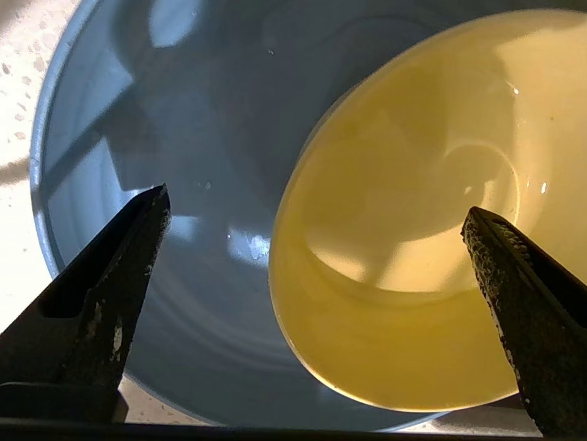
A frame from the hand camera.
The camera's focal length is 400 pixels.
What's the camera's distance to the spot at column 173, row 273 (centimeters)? Maybe 16.1 centimeters.
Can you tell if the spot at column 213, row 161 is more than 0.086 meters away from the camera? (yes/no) yes
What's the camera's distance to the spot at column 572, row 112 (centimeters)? Depth: 14.0 centimeters.
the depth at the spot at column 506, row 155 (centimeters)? I'd say 16.1 centimeters.
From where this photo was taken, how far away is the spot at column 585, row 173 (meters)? The spot at column 585, row 173 sits about 0.149 meters away.
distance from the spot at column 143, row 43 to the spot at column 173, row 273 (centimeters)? Roughly 8.6 centimeters.
